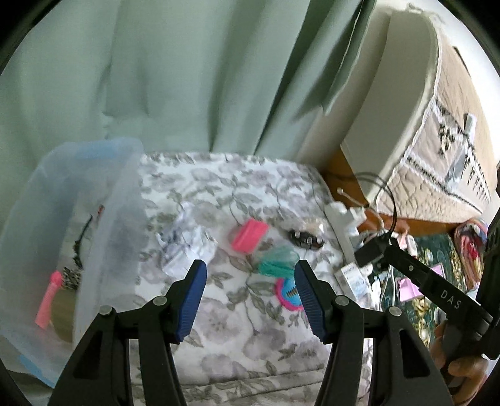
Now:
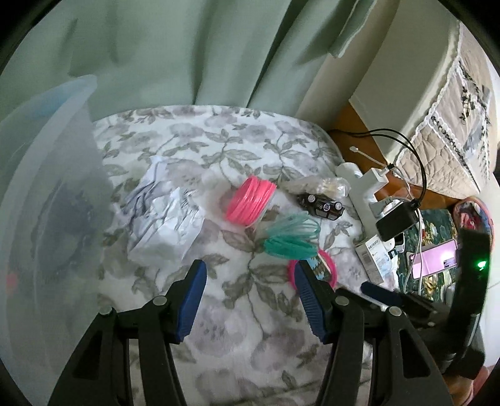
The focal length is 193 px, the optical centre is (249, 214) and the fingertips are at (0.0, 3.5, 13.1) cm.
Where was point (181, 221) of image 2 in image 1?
[201, 248]
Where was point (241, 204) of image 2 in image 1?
[243, 236]
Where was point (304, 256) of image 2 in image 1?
[288, 277]
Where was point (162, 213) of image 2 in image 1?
[188, 242]
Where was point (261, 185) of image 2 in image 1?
[258, 223]
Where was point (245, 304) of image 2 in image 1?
[242, 308]
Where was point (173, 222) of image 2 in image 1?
[196, 248]
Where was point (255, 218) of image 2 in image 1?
[253, 247]
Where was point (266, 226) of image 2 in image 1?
[261, 254]
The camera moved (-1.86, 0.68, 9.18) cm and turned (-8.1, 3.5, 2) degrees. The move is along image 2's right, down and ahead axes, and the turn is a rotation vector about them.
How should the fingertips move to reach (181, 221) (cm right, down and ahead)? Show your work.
In image 1: (201, 248)
Lens distortion: small
Without the rotation = (201, 248) rotated by (8.1, -3.5, -2) degrees = (190, 223)
Shift in x = 190 - 181 = 9 px, too small to triangulate
Depth by eye ≈ 17.1 cm
Right of the camera ≈ -6.3 cm
Down from the camera ≈ 0.6 cm
Offset = (right, down, depth) - fingertips = (-6.3, 0.6, 17.1) - (0.0, 3.5, 13.1) = (-6.3, -2.9, 4.0) cm
Between the fingers? no
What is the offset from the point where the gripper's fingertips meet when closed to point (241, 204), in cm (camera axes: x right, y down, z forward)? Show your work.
In image 1: (243, 236)
Lens distortion: small
Without the rotation = (243, 236) rotated by (8.1, -3.5, -2) degrees = (232, 209)
Shift in x = 232 - 241 = -9 px, too small to triangulate
Depth by eye ≈ 19.7 cm
Right of the camera = (x - centre x) × depth / focal length = (241 - 249) × 19.7 / 193 = -0.8 cm
Down from the camera = (y - centre y) × depth / focal length = (204 - 214) × 19.7 / 193 = -1.0 cm
Offset = (right, down, depth) - fingertips = (-0.8, -1.0, 19.7) - (0.0, 3.5, 13.1) = (-0.8, -4.5, 6.6) cm
Between the fingers? no
